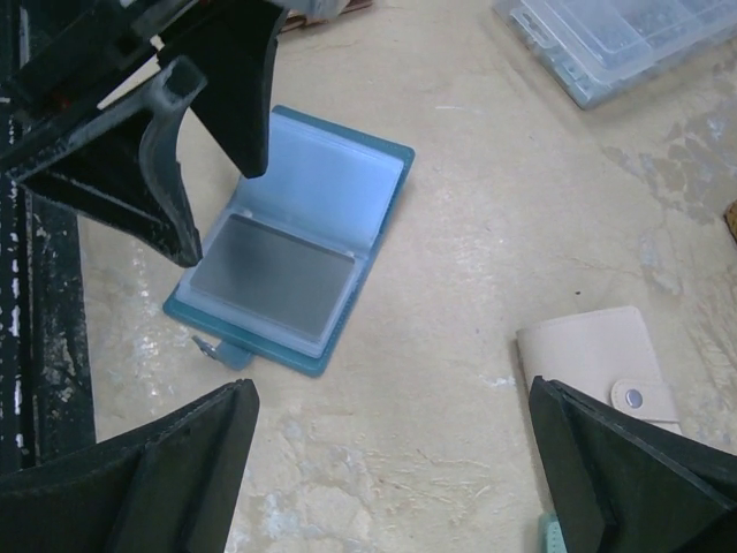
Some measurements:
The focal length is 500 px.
closer to camera (point (146,500) vs point (638,141)): point (146,500)
camera range to point (47,292) (cm): 31.7
point (81,334) camera distance (cm): 30.9
farther from camera (point (591,432) vs point (458,407)): point (458,407)
point (409,63) camera depth (cm): 38.7
Euclidean point (47,292)–point (638,141) (cm): 41.6
